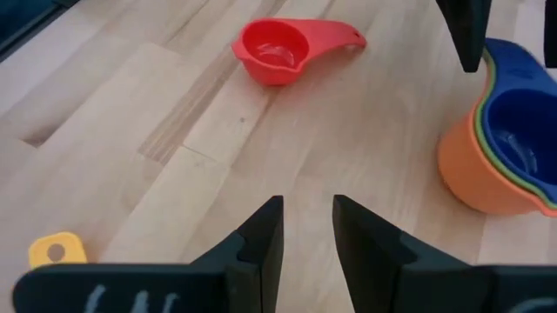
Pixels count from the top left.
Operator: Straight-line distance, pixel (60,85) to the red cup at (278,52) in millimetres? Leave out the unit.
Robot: 189
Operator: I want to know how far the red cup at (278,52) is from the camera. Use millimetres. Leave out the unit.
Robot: 253
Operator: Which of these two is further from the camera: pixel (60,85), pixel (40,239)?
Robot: pixel (60,85)
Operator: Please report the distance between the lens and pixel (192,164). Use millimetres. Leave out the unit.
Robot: 213
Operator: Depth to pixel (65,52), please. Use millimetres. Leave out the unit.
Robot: 252
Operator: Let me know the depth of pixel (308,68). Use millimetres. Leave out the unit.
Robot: 261
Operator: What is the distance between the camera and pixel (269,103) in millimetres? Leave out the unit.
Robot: 242
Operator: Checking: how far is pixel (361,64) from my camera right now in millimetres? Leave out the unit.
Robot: 267
